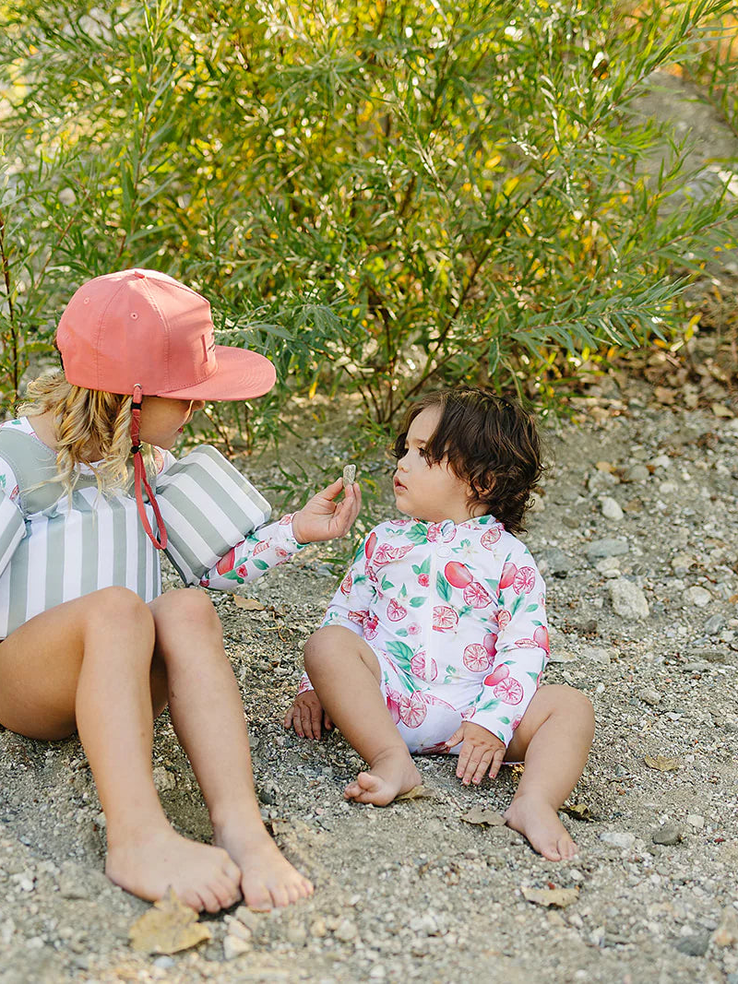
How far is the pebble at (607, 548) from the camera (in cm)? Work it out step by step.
Edge pixels: (585, 553), (628, 543)
Physical span ≈ 11.1 cm
Span in the image = √((628 − 585)² + (553 − 543)²) = 44 px
Focal length ≈ 1190 px
Depth = focal length × physical span ÷ span in the image = 1190 × 11.1 ÷ 44 = 300.2 cm
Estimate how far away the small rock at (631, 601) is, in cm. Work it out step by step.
Edge pixels: (628, 579), (628, 619)
Physical span ≈ 9.6 cm
Span in the image = 619 − 579 = 40 px
Depth = focal length × physical span ÷ span in the image = 1190 × 9.6 ÷ 40 = 285.6 cm
